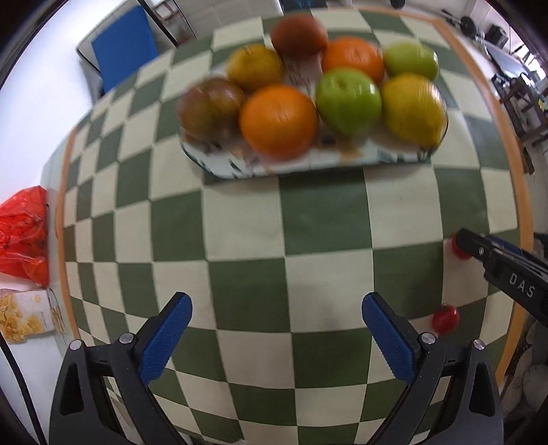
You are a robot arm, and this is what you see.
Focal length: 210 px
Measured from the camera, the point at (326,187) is 18 cm away.
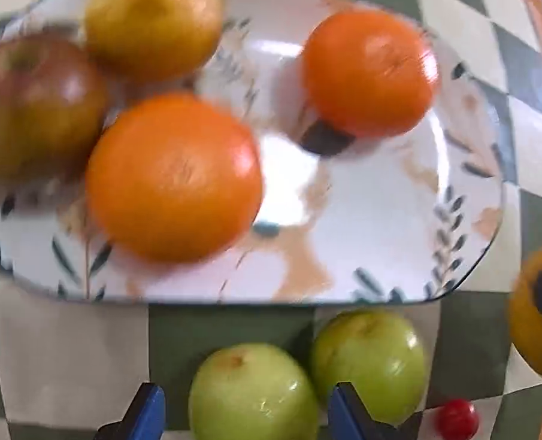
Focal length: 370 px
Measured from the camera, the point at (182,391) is 14 cm away.
